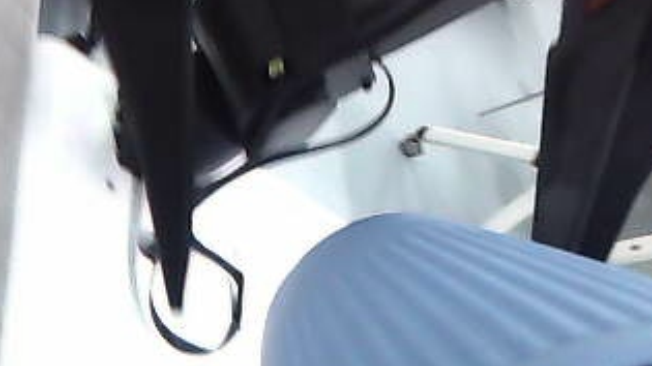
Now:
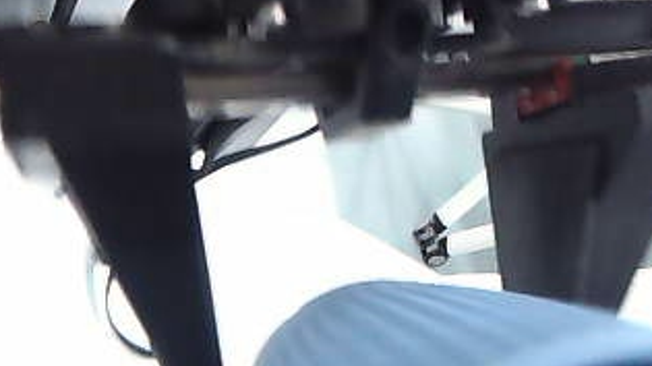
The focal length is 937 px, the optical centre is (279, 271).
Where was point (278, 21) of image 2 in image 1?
moved
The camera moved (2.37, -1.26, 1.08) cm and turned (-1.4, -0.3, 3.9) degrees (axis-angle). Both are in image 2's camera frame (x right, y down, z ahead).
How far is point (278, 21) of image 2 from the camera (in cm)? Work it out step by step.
Match in image 1: it moved, so can't triangulate
Depth ≈ 15.4 cm
